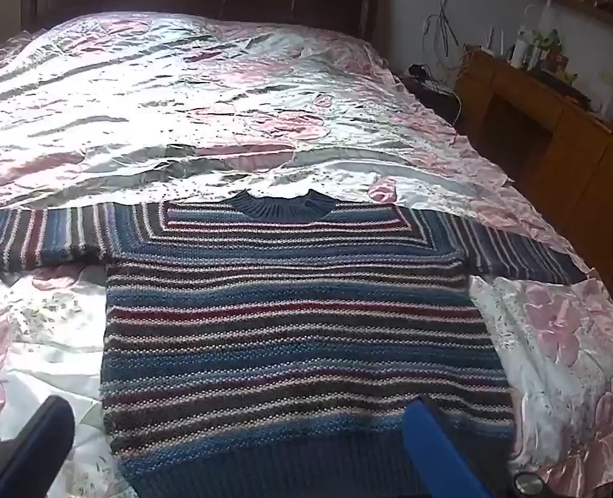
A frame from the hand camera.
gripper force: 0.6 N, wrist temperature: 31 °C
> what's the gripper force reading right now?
0.6 N
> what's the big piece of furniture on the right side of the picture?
it's a brown wooden desk or dresser with small items on top.
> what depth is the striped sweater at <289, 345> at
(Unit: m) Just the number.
0.455
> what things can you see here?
there's a striped sweater on a bed with a floral cover, a wooden headboard, a wooden desk with some clutter on it, some cables and the gripper's fingers.
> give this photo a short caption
striped sweater laid out on a bed
